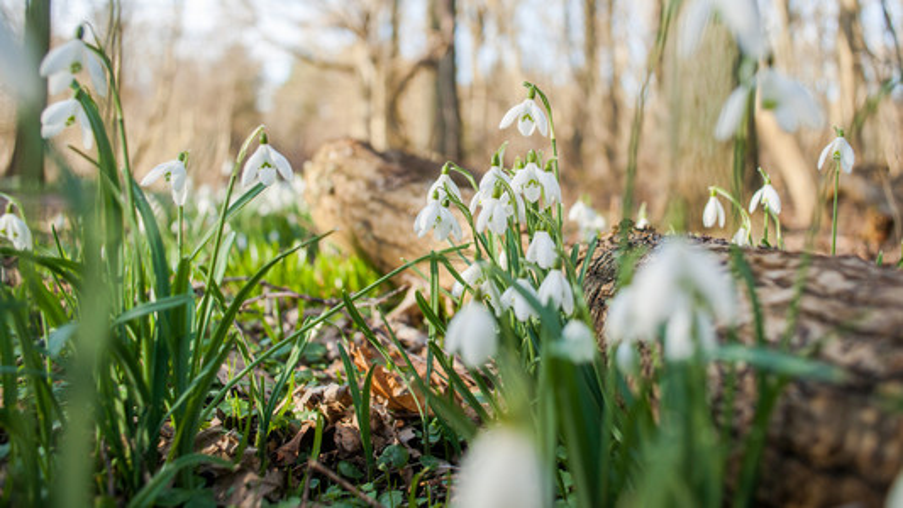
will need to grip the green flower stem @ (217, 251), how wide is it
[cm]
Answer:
Around 0.3 centimeters, I'd say.
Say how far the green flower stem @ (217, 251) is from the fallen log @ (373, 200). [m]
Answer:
Just about 0.458 meters.
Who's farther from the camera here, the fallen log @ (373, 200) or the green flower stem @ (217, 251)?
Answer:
It would be the fallen log.
